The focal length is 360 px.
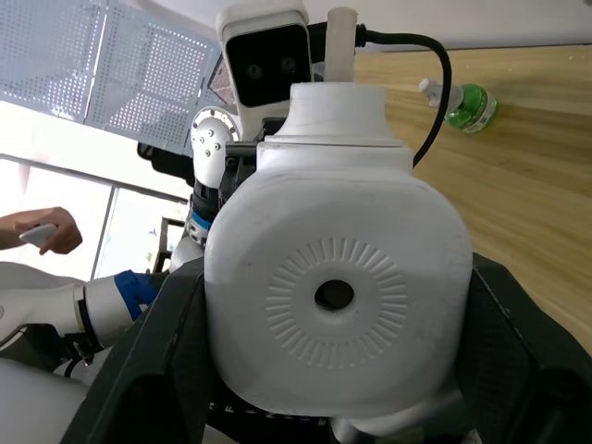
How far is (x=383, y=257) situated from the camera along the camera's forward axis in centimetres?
7.2

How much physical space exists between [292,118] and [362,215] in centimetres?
2.8

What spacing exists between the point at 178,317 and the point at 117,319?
1.014 ft

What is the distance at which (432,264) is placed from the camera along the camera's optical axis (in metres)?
0.072

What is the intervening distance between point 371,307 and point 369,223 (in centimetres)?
1.8

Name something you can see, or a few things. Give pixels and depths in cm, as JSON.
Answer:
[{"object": "bench", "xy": [527, 166], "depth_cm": 33.6}]

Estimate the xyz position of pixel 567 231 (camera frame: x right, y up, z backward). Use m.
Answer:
(0.221, -0.004, -0.291)

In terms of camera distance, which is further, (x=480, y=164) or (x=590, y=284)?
(x=480, y=164)

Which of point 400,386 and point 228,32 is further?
point 228,32

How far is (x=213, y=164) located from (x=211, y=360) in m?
0.276

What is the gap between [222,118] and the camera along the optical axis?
1.076 ft

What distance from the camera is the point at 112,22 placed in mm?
1117

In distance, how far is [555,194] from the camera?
1.007 ft

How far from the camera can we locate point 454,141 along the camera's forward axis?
424 mm

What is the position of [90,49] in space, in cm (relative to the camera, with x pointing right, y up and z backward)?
(-65.6, 56.5, -113.7)

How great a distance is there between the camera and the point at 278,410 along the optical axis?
8.1cm

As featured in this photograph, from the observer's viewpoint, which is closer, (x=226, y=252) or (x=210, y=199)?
(x=226, y=252)

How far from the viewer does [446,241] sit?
72 millimetres
